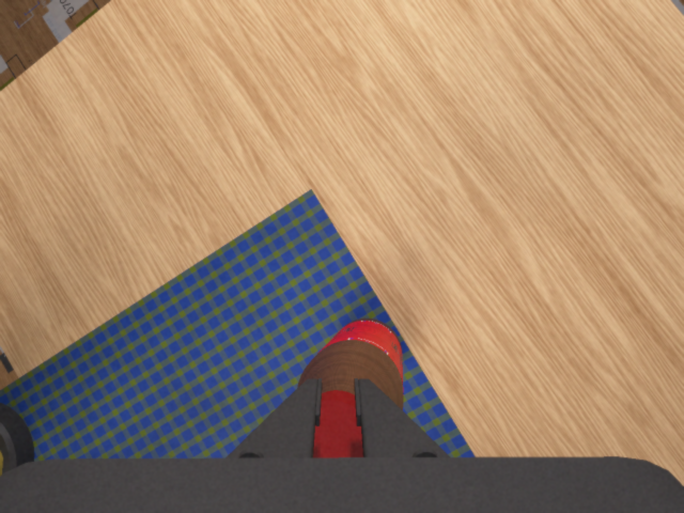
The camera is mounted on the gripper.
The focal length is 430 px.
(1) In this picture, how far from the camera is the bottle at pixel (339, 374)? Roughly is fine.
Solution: About 188 millimeters
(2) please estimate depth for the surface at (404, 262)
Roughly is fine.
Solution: About 323 millimeters
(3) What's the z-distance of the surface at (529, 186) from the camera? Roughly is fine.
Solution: About 312 millimeters
